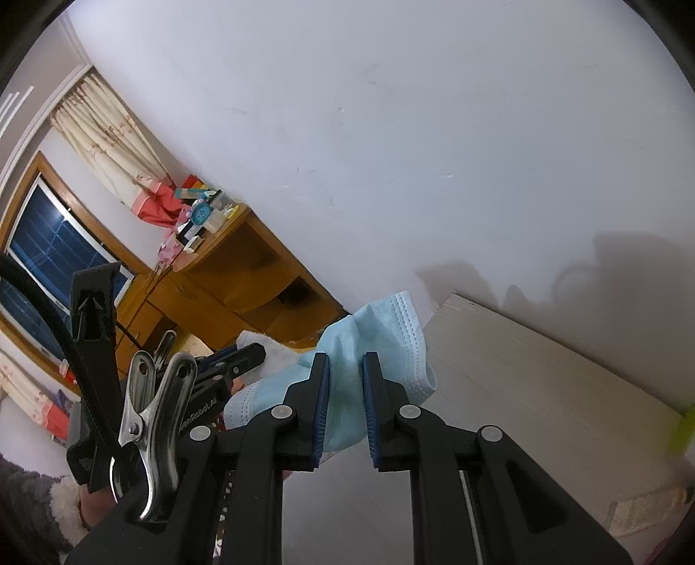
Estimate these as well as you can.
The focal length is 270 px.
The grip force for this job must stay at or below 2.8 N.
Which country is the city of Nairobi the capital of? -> Nairobi is the capital of Kenya.
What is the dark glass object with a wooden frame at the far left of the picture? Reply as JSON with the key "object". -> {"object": "window"}
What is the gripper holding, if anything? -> The gripper is holding a light blue face mask.
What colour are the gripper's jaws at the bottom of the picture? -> Black
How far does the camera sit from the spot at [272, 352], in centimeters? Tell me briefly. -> Roughly 22.1 centimetres from the viewpoint.
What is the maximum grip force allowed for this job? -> The maximum grip force allowed is 2.8 N.
